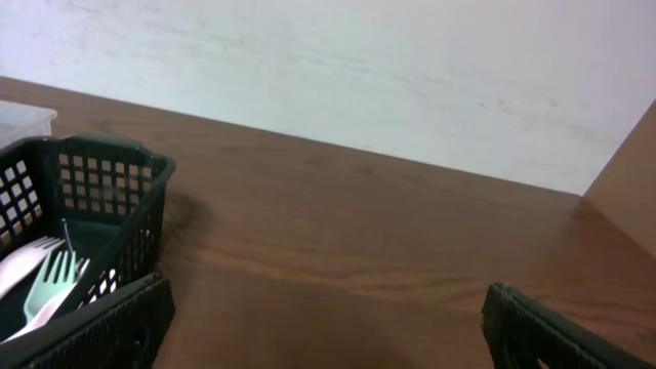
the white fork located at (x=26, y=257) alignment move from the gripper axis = left: 24 centimetres, then down: 10 centimetres
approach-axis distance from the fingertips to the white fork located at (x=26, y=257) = 14 centimetres
